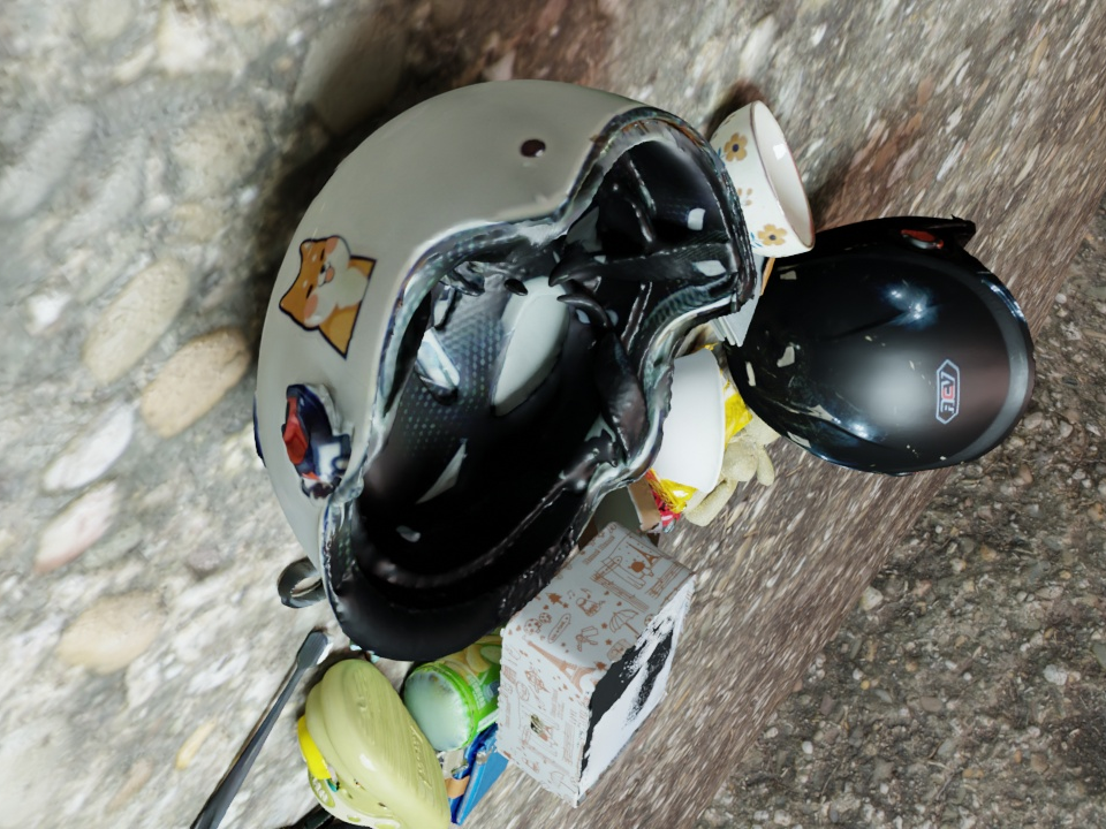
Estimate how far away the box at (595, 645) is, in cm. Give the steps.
Opposite edges: (669, 555), (507, 758)
Real size ≈ 20.0 cm
Size in the image = √((669 − 507)² + (758 − 555)²) = 260 px
Focal length ≈ 1060 px
Distance from the camera = focal length × real size / size in the image = 1060 × 20.0 / 260 = 81.5 cm
